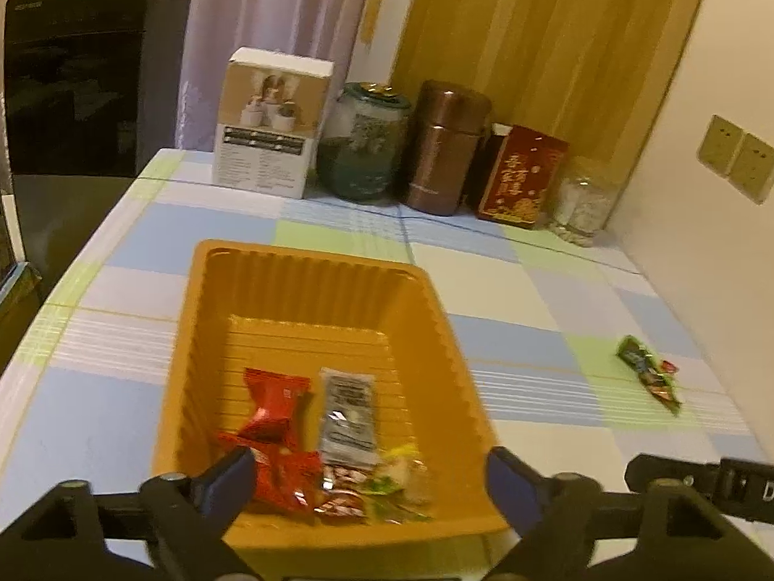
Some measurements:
Measure the width of the grey packet at pixel (347, 414) from the image. No need to be exact. Answer in a sentence.
The true width of the grey packet at pixel (347, 414) is 4 centimetres.
Can you estimate how far the grey packet at pixel (347, 414) is from the orange tray at pixel (316, 272)? No need to be exact. Answer in a sentence.
The orange tray at pixel (316, 272) and the grey packet at pixel (347, 414) sit about 14 centimetres from each other.
